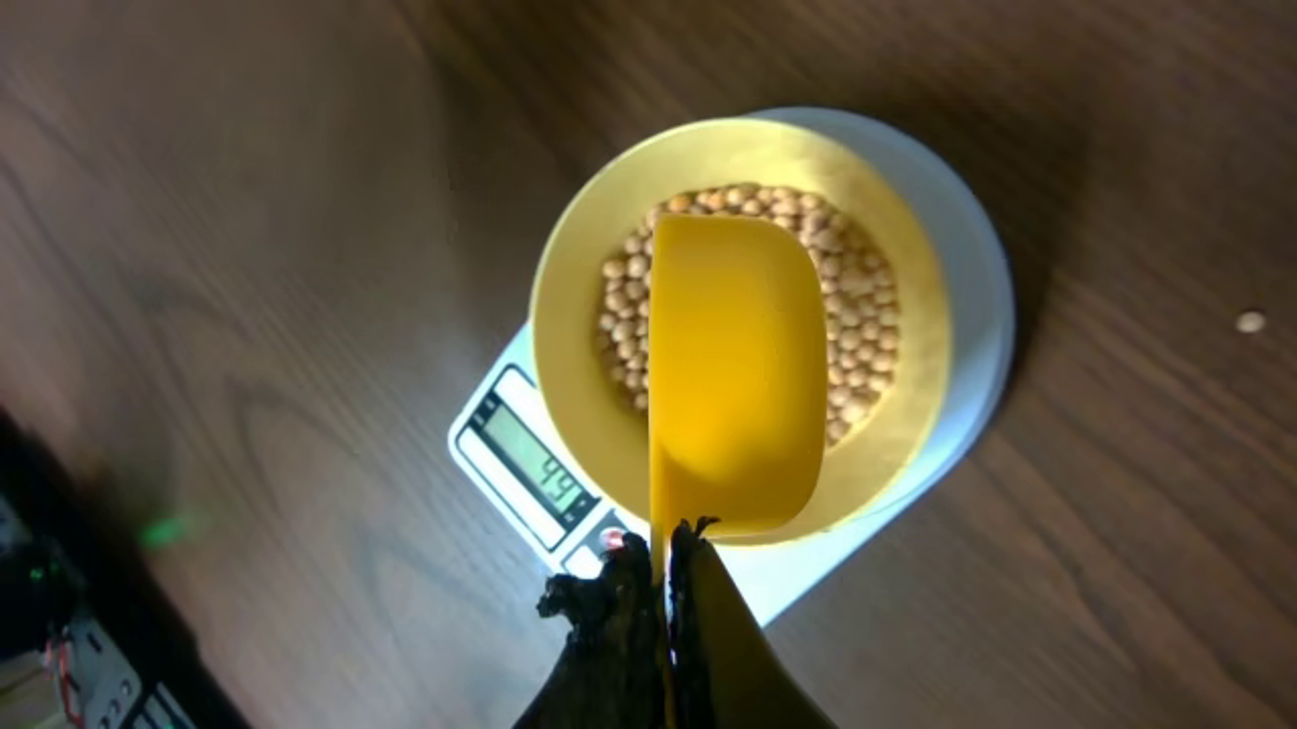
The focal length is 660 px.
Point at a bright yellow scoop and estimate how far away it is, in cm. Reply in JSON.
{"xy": [736, 316], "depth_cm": 11.2}
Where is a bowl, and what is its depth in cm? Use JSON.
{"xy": [714, 152], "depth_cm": 19.0}
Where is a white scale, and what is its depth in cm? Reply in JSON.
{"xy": [511, 454], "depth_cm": 28.7}
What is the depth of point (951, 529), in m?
0.243
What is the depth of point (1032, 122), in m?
0.221
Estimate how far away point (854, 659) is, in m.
0.260
